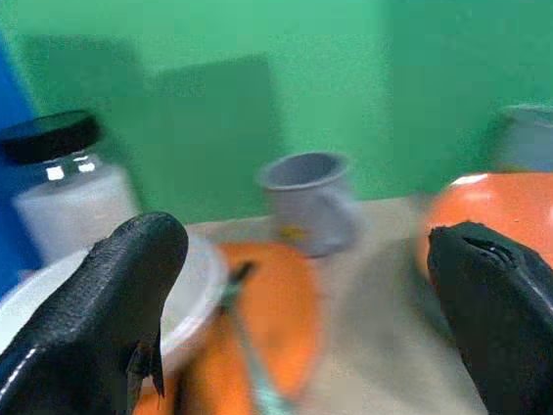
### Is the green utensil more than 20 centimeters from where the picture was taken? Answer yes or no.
yes

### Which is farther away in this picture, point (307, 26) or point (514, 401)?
point (307, 26)

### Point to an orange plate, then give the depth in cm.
(268, 334), 28.8 centimeters

